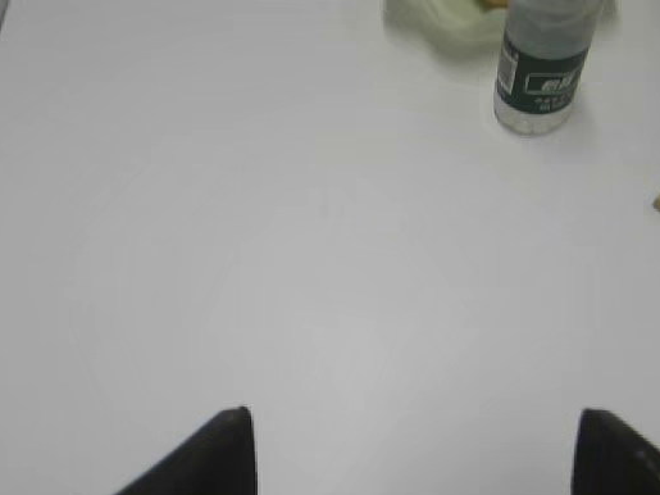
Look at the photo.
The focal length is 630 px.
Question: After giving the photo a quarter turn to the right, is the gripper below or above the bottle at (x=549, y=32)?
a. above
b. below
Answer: a

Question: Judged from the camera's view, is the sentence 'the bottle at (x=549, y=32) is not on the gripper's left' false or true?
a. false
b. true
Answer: b

